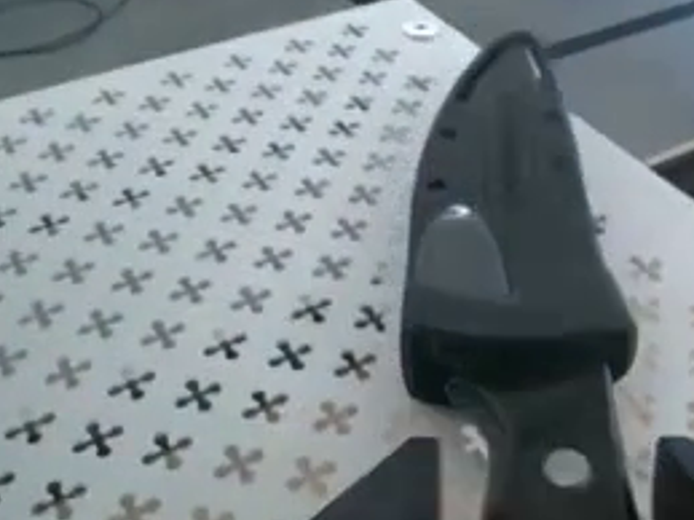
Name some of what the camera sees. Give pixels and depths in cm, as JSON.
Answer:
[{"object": "black knife", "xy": [505, 237], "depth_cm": 14.3}]

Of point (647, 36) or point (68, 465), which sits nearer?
point (68, 465)

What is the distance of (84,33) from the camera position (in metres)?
2.559

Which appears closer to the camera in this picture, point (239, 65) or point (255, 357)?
point (255, 357)

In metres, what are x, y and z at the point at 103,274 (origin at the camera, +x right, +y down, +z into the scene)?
(-0.043, 0.003, 0.167)

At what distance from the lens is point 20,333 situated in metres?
0.156

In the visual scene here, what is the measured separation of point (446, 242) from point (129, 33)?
2.558 m

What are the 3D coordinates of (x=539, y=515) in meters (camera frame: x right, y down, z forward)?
(0.022, 0.030, 0.097)

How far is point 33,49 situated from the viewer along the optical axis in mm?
2513

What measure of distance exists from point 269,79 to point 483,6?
2457mm

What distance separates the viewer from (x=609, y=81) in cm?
217.7

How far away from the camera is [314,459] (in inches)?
5.11

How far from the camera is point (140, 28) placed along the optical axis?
2564 millimetres

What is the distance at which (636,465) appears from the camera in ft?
0.401

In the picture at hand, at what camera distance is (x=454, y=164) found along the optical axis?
0.161 meters

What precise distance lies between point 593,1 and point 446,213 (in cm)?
259.3

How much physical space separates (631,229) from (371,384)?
0.063 metres

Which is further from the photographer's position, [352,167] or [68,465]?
[352,167]
